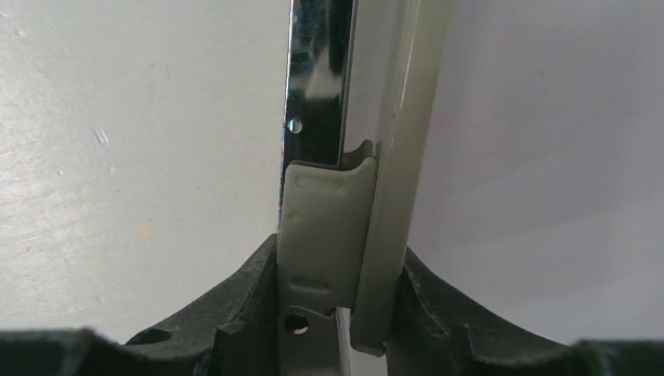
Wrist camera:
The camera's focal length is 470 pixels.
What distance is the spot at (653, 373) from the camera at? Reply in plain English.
1.2 in.
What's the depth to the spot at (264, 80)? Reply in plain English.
That's 5.2 in.
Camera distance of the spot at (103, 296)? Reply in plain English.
Around 5.7 in.
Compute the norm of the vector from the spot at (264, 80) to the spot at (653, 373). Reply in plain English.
The distance is about 4.6 in.
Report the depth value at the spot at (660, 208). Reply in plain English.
The camera is 7.2 in from the spot at (660, 208).
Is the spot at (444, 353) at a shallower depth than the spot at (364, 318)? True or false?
True.
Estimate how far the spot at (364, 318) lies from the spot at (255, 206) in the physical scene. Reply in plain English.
Looks like 2.0 in.
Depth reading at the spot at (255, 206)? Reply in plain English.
It's roughly 5.7 in from the lens.
